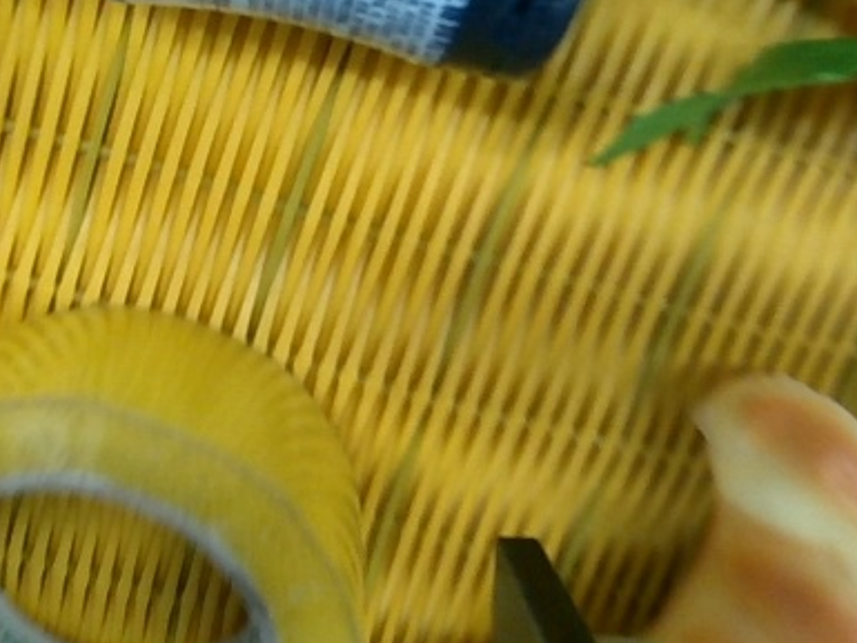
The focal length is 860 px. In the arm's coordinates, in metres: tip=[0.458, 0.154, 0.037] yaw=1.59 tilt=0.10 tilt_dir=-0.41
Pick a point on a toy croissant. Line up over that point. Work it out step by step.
Toy croissant: at (791, 517)
Spot straight below the gripper: (251, 557)
Offset right in the picture ≈ 0.108 m
Offset up in the picture ≈ 0.001 m
Picture right, in the arm's axes = (cos(yaw), sin(yaw)) = (cos(1.59), sin(1.59)) = (-0.019, 1.000)
Picture up, in the arm's axes = (-sin(yaw), cos(yaw)) = (-1.000, -0.019)
Move = offset right × picture right + offset up × picture up = 0.108 × (-0.019, 1.000) + 0.001 × (-1.000, -0.019) = (-0.003, 0.108) m
Goal = tip + move = (0.458, 0.154) + (-0.003, 0.108) = (0.455, 0.262) m
Distance to move = √((-0.003)² + 0.108²) = 0.108 m
Lined up already (within 0.02 m)? 0.108 ≥ 0.02, so no
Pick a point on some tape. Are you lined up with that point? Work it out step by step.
Tape: at (114, 441)
Spot straight below the gripper: (251, 557)
Offset right in the picture ≈ -0.022 m
Offset up in the picture ≈ 0.027 m
Picture right, in the arm's axes = (cos(yaw), sin(yaw)) = (cos(1.59), sin(1.59)) = (-0.019, 1.000)
Picture up, in the arm's axes = (-sin(yaw), cos(yaw)) = (-1.000, -0.019)
Move = offset right × picture right + offset up × picture up = -0.022 × (-0.019, 1.000) + 0.027 × (-1.000, -0.019) = (-0.027, -0.023) m
Goal = tip + move = (0.458, 0.154) + (-0.027, -0.023) = (0.431, 0.131) m
Distance to move = √((-0.027)² + (-0.023)²) = 0.035 m
Lined up (within 0.02 m)? 0.035 ≥ 0.02, so no
